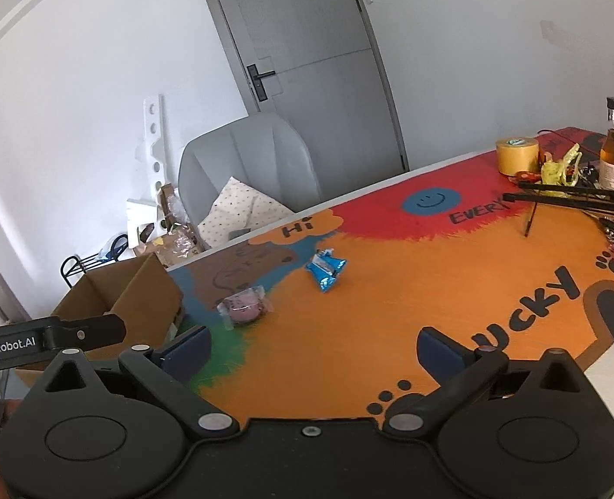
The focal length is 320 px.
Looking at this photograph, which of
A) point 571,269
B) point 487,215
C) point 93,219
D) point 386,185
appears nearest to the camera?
point 571,269

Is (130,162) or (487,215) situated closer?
(487,215)

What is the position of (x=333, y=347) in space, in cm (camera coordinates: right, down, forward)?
(2.5, 9.4, 30.2)

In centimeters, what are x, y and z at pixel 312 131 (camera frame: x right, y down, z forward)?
(3.2, -73.2, 192.6)

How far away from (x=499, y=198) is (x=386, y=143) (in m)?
1.739

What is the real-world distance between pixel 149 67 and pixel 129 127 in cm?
39.3

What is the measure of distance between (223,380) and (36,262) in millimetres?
2724

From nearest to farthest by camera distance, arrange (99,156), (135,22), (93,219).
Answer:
(135,22), (99,156), (93,219)

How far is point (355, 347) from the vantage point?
29.3 centimetres

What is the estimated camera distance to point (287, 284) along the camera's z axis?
0.418 metres

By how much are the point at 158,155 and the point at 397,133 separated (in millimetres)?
1512

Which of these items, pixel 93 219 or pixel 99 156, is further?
pixel 93 219

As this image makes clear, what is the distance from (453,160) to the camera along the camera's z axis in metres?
0.600

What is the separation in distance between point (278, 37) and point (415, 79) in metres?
0.837

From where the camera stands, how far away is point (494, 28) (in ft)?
2.430

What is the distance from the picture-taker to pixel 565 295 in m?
0.240

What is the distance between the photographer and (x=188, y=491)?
3.8 cm

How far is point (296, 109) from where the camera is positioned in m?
1.851

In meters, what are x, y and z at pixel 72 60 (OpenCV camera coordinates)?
(-1.517, -1.219, 1.418)

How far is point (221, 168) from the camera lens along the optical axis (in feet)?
3.667

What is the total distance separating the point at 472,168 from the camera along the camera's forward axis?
21.13 inches

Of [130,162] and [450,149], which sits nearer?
[450,149]

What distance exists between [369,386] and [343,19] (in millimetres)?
2040
